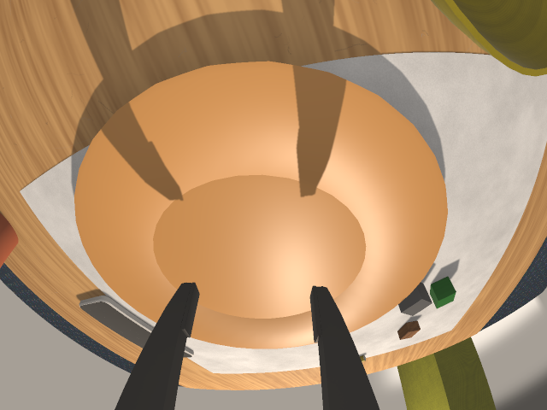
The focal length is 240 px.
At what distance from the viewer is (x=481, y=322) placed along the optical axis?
0.31 meters

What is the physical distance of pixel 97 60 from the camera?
8.1cm

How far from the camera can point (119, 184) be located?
0.359 ft

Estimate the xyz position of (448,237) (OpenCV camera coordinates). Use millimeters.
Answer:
(136, 25, 155)

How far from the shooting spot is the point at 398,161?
0.338 feet

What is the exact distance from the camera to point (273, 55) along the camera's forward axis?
0.289ft

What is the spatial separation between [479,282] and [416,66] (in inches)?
10.55

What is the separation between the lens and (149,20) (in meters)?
0.07

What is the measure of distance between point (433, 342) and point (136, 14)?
1.803 ft

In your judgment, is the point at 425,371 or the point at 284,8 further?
the point at 425,371

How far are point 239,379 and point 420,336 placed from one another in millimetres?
335

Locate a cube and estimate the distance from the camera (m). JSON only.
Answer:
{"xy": [415, 301], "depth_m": 0.170}

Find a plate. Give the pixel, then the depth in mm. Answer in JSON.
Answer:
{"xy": [261, 201], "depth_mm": 127}

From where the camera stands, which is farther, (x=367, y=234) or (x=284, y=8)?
(x=367, y=234)

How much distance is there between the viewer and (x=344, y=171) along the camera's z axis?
11.1 cm

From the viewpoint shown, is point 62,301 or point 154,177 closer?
point 154,177

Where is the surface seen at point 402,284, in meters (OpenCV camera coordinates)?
(0.100, 0.062, 0.165)

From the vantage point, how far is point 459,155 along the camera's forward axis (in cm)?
11.4

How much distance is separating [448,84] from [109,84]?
16.8 cm

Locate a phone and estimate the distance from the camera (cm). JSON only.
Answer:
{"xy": [120, 320], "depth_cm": 21.8}

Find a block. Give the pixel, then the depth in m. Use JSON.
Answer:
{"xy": [408, 330], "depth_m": 0.234}
